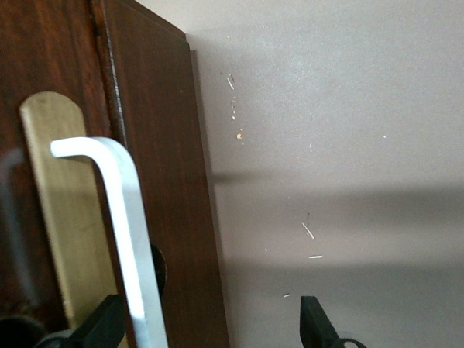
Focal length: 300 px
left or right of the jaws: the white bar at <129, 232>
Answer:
That's left.
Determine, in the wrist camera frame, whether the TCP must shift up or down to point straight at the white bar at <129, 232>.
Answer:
Camera frame says up.
